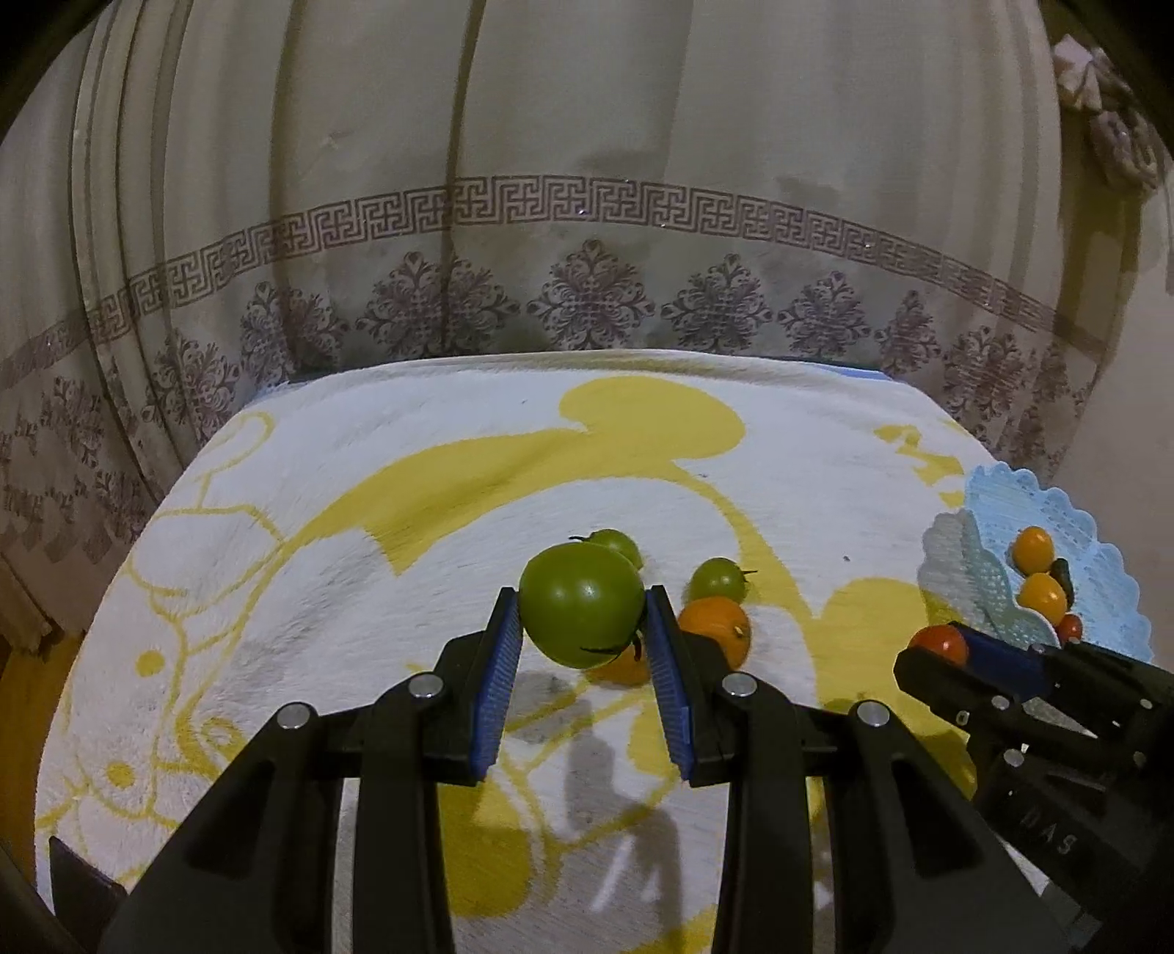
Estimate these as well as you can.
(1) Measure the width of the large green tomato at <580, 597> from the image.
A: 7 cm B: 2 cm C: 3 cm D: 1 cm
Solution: C
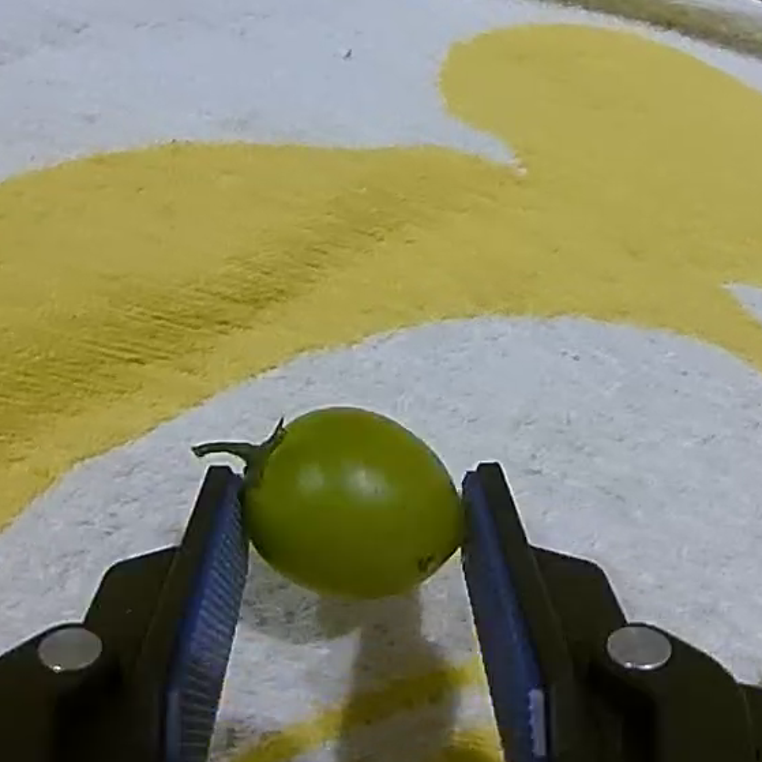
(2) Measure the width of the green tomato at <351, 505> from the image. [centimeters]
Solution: 3 cm
